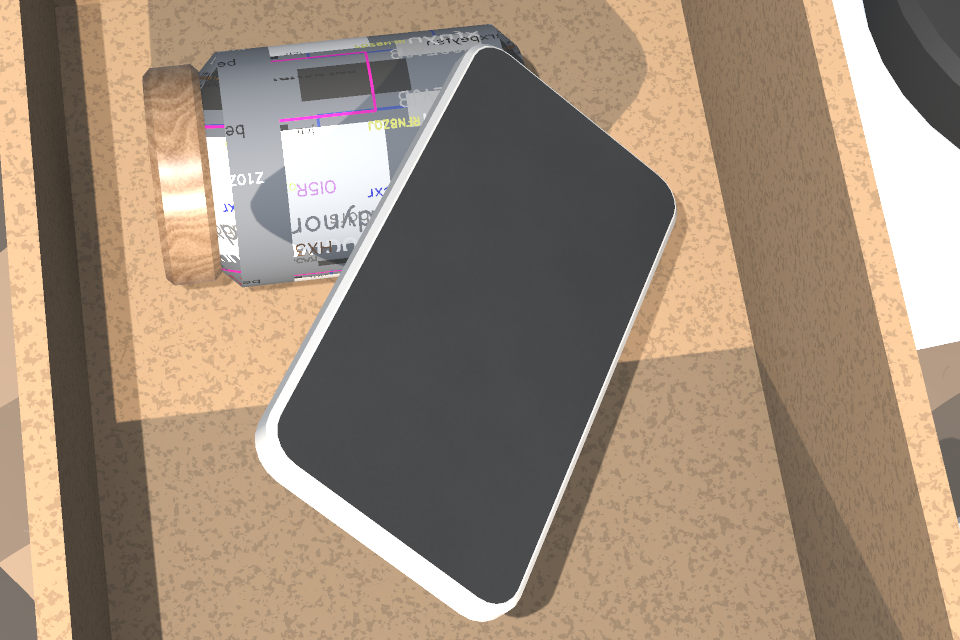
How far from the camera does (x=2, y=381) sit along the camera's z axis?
0.612 meters

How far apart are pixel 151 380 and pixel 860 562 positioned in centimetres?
20.1

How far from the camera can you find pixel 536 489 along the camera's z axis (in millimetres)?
516

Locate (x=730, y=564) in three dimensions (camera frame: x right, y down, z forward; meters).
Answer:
(0.068, 0.066, 0.601)

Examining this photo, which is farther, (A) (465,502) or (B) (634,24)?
(B) (634,24)

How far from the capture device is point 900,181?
0.653 metres

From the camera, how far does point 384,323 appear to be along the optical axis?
51.1 cm

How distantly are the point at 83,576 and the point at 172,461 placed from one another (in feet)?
0.303

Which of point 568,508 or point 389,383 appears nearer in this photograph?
point 389,383

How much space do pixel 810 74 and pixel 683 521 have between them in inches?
5.36

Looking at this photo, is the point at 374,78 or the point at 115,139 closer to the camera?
the point at 374,78

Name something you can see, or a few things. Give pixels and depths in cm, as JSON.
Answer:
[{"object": "phone", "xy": [472, 336], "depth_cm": 52.5}]

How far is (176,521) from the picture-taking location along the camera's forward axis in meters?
0.597

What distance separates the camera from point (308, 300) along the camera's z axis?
62.4 centimetres

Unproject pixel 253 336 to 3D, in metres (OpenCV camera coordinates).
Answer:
(-0.063, 0.005, 0.618)

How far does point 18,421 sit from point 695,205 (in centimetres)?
20.2

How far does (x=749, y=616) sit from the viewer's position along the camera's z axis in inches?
23.47

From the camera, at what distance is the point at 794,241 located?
1.866 feet
